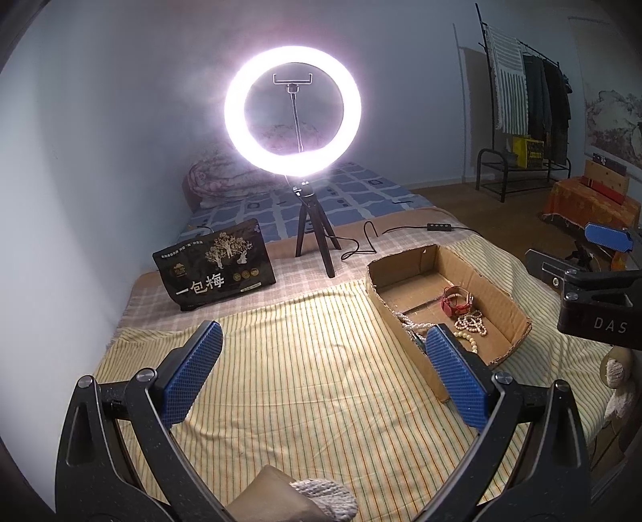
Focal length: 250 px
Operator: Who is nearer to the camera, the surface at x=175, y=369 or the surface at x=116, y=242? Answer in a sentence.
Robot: Between the surface at x=175, y=369 and the surface at x=116, y=242, the one more in the foreground is the surface at x=175, y=369.
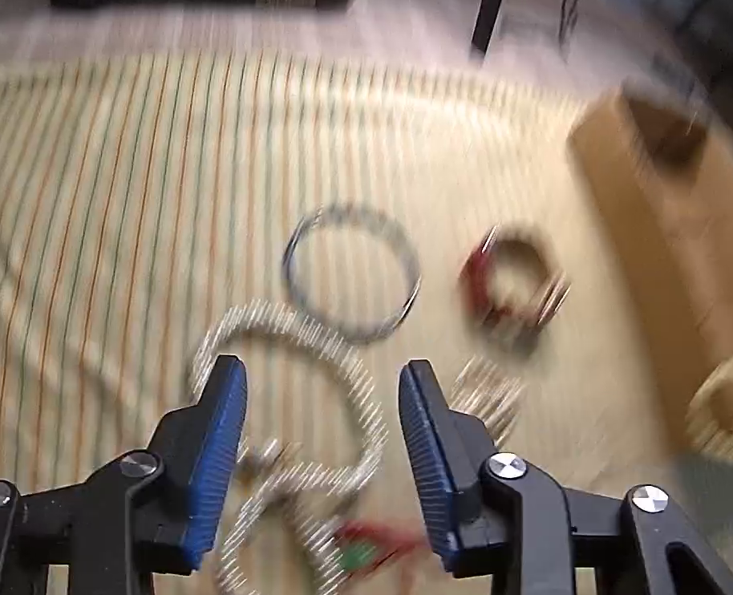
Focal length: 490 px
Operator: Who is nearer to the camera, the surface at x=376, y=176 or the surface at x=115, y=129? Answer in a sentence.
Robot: Between the surface at x=376, y=176 and the surface at x=115, y=129, the one more in the foreground is the surface at x=115, y=129.
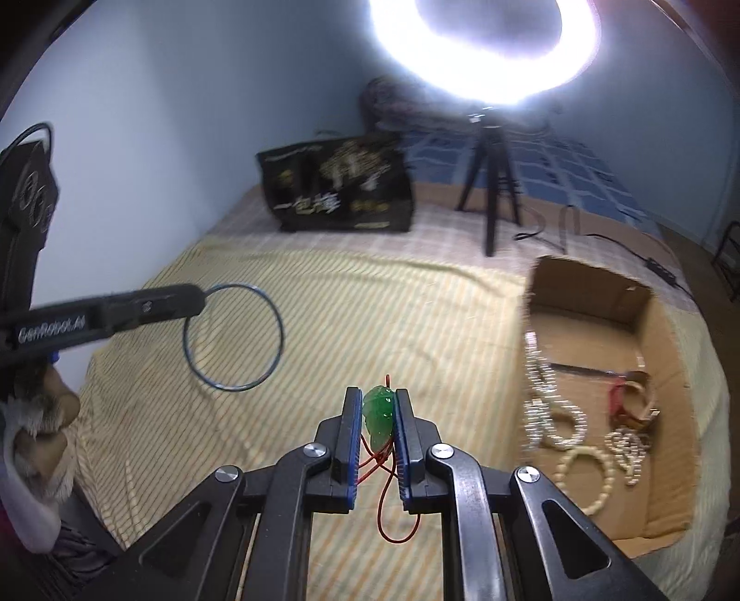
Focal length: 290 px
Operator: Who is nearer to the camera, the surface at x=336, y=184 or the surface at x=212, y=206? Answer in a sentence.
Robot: Between the surface at x=336, y=184 and the surface at x=212, y=206, the one more in the foreground is the surface at x=336, y=184.
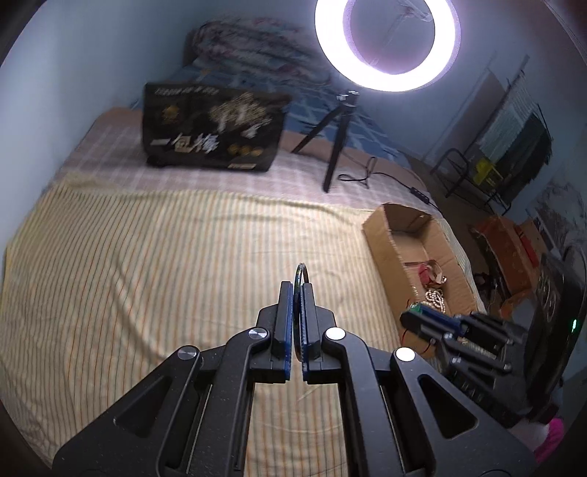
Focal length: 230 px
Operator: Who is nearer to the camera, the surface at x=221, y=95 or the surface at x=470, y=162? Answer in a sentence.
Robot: Between the surface at x=221, y=95 and the surface at x=470, y=162, the one more in the foreground is the surface at x=221, y=95.
